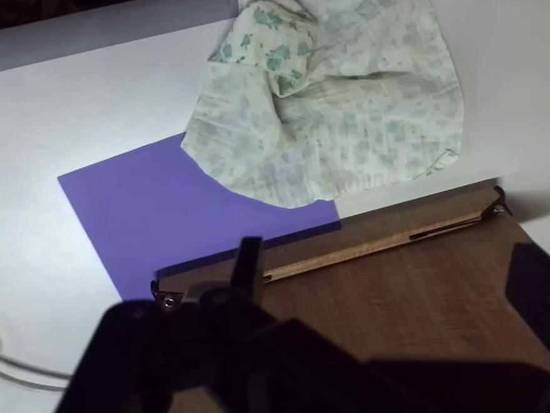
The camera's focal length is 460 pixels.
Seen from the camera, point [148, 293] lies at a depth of 52.0 cm.
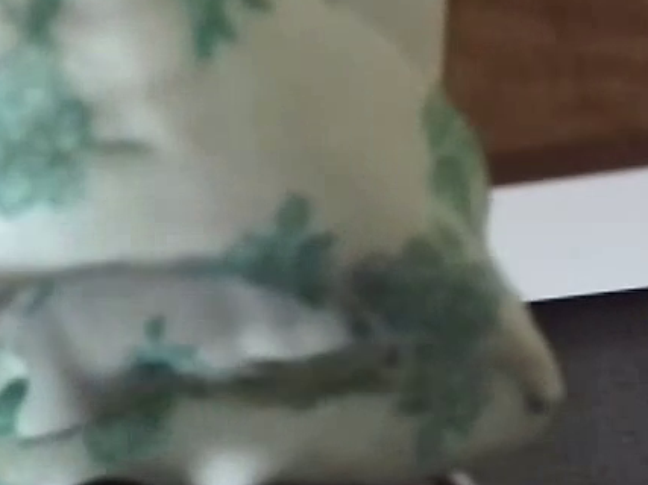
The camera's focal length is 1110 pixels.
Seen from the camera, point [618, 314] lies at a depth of 59.6 cm.
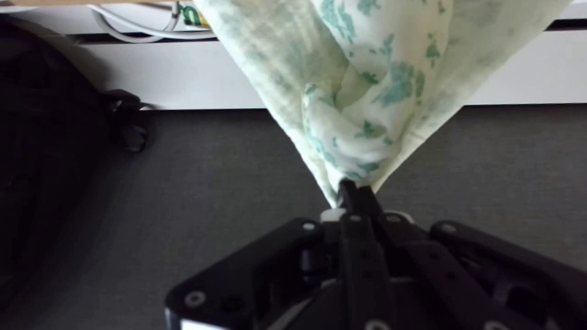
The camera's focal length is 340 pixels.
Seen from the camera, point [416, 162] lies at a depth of 57.8 cm.
